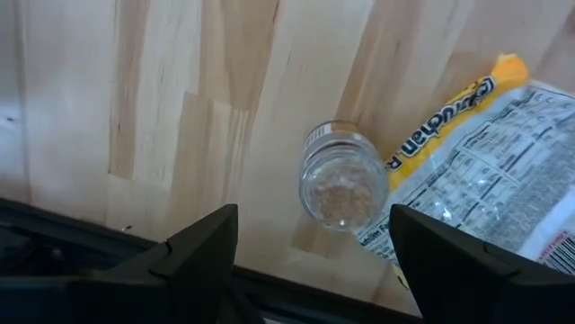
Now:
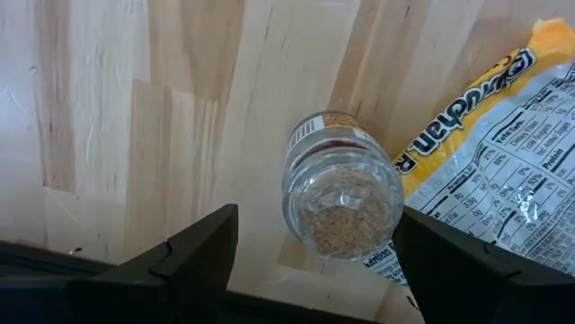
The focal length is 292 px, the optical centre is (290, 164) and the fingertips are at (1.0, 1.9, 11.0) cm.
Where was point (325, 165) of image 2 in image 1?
[330, 158]
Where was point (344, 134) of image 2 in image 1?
[346, 137]
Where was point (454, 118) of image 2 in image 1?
[432, 128]
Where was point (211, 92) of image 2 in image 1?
[244, 103]
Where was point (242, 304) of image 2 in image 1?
[260, 280]
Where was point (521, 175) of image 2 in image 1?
[483, 174]
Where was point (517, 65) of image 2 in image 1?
[482, 88]
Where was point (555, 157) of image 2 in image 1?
[509, 160]
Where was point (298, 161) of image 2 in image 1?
[311, 156]
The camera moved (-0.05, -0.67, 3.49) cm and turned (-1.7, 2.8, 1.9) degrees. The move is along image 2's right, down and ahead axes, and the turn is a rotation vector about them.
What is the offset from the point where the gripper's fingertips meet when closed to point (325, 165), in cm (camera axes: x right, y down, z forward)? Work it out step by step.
In image 1: (330, 158)
Lens distortion: small
Corrected for the turn = (330, 158) rotated by (1.7, -2.8, -1.9) degrees = (315, 148)
Shift in y = 148 - 165 = -17 px
Pixels from centre = 148 - 164 = -16 px
Depth = (focal length * move down - pixels from centre * move ahead) / shift = (292 * (-0.67) - (-16) * 3.49) / (-17) = (-195.64 - (-55.84)) / (-17) = -139.8 / (-17) = 8.2 cm
Right of the camera = (x - centre x) * depth / focal length = (325 - 290) * 8.2 / 292 = 1.0 cm
Down from the camera = (y - centre y) * depth / focal length = (165 - 164) * 8.2 / 292 = 0.0 cm
Offset = (right, down, depth) - fingertips = (1.0, 0.0, 8.2) - (1.0, 1.9, 11.0) = (0.0, -1.9, -2.8) cm
Between the fingers? no
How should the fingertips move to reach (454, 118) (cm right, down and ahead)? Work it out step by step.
In image 1: (432, 128)
Lens distortion: small
Corrected for the turn = (432, 128) rotated by (1.7, -2.8, -1.9) degrees = (414, 116)
Shift in x = 414 - 454 = -40 px
Pixels from centre = 414 - 290 = 124 px
Depth = (focal length * move right - pixels from centre * move ahead) / shift = (292 * (-0.05) - 124 * 3.49) / (-40) = (-14.6 - 432.76) / (-40) = -447.36 / (-40) = 11.2 cm
Right of the camera = (x - centre x) * depth / focal length = (454 - 290) * 11.2 / 292 = 6.3 cm
Down from the camera = (y - centre y) * depth / focal length = (118 - 164) * 11.2 / 292 = -1.8 cm
Offset = (right, down, depth) - fingertips = (6.3, -1.8, 11.2) - (1.0, 1.9, 11.0) = (5.3, -3.7, 0.2) cm
Between the fingers? no
